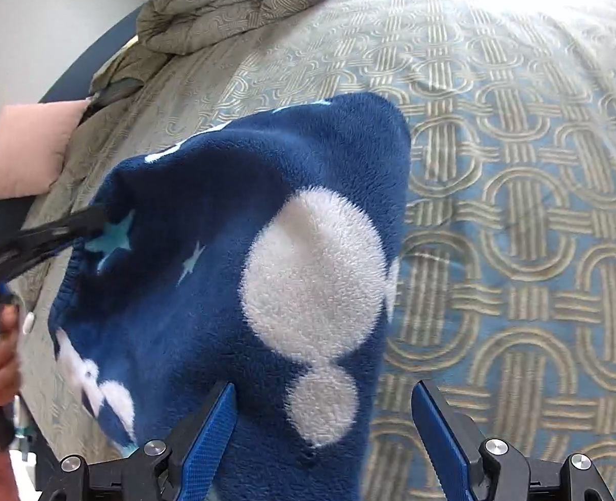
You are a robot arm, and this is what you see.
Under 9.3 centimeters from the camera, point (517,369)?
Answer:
no
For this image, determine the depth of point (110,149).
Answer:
64.0 centimeters
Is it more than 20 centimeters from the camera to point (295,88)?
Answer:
yes
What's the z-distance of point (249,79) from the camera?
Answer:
46.9 centimeters
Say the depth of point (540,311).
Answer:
14.2 centimeters
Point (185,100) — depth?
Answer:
55.7 centimeters
